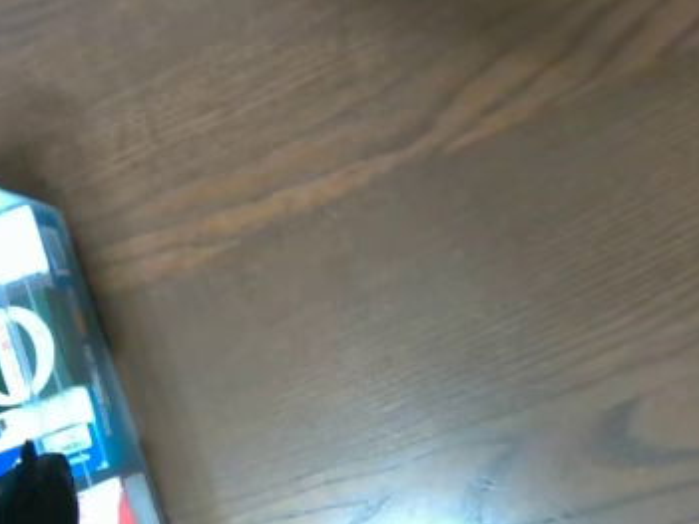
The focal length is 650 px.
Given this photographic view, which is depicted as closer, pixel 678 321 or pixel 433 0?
pixel 678 321

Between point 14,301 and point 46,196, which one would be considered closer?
point 14,301

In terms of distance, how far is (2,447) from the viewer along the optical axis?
389 millimetres

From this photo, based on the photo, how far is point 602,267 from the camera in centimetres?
37.7

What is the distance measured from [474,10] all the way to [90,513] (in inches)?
15.17

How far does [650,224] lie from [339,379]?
0.211 metres

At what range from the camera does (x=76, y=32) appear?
0.461 meters

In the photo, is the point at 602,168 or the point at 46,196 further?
the point at 46,196

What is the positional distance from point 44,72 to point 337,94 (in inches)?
8.24

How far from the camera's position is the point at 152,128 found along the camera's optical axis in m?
0.444

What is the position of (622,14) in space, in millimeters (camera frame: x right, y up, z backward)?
(168, 152, -387)

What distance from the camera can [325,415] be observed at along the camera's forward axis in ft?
1.326

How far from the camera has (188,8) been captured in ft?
1.462

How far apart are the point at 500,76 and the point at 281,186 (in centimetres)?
15.5

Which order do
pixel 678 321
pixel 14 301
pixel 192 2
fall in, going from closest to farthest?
pixel 678 321, pixel 14 301, pixel 192 2

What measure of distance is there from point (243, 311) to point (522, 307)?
6.92 inches

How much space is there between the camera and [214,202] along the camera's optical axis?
43.1cm

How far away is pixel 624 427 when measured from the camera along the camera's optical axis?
0.367 m

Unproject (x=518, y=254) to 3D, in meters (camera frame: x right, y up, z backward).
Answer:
(0.104, 0.005, -0.388)

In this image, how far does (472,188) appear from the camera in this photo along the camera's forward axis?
1.303ft

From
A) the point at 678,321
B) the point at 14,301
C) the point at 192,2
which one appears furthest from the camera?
the point at 192,2

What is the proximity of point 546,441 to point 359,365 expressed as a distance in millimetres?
122

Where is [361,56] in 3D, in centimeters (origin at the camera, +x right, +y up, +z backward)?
(0.9, 13.2, -41.8)
